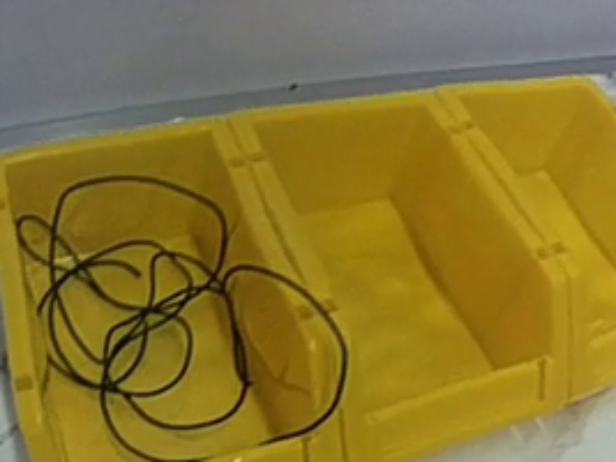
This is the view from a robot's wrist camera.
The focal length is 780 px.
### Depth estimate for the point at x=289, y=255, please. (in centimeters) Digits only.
32.9

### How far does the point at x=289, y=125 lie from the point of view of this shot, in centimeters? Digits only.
39.1

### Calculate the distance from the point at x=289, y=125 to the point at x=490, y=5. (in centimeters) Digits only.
25.4

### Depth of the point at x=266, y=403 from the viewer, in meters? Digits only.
0.357

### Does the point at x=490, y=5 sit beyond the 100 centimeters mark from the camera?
no

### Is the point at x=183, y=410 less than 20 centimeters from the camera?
no

